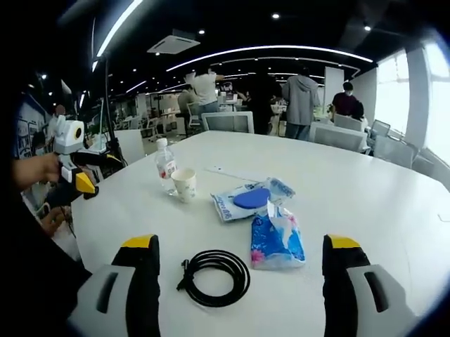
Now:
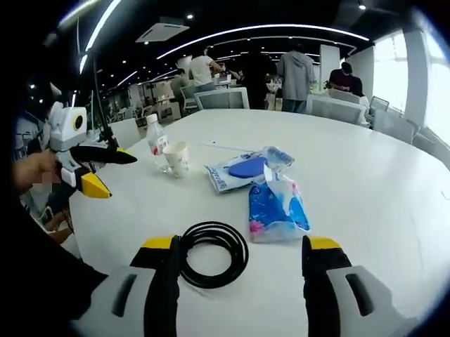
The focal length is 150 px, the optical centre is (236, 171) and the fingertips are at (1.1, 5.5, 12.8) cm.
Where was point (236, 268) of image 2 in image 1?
[238, 291]
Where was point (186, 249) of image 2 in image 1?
[192, 272]
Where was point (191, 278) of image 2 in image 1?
[197, 297]
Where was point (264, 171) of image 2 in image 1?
[267, 207]
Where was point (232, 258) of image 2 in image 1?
[234, 282]
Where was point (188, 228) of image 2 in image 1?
[195, 254]
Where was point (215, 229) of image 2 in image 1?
[220, 256]
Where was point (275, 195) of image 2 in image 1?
[275, 229]
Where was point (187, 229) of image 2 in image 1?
[194, 256]
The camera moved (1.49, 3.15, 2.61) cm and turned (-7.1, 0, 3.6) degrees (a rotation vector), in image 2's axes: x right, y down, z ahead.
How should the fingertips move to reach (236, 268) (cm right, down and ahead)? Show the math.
Same point in image 1: (238, 291)
Lens distortion: too large to triangulate
Depth ~ 18.6 cm
Right of the camera ~ 0.0 cm
Down from the camera ~ 14.2 cm
Offset = (right, down, depth) - fingertips = (0.0, 14.2, 18.6) - (1.1, 5.5, 12.8) = (-1.1, 8.7, 5.8) cm
Between the fingers? no
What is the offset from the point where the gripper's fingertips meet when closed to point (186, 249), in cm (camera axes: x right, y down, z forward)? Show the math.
Same point in image 1: (192, 272)
Lens distortion: large, but it mostly cancels out here
Corrected for the turn = (192, 272) rotated by (7.1, 0, -3.6) degrees = (201, 249)
Shift in x = 201 - 186 = 15 px
Pixels from centre = 201 - 236 = -35 px
Depth = (focal length * move right - pixels from centre * move ahead) / shift = (150 * 1.49 - (-35) * 2.61) / 15 = (223.5 - (-91.35)) / 15 = 314.85 / 15 = 21.0 cm
Right of the camera ~ -8.2 cm
Down from the camera ~ 12.7 cm
Offset = (right, down, depth) - fingertips = (-8.2, 12.7, 21.0) - (1.1, 5.5, 12.8) = (-9.3, 7.2, 8.2) cm
Between the fingers? no
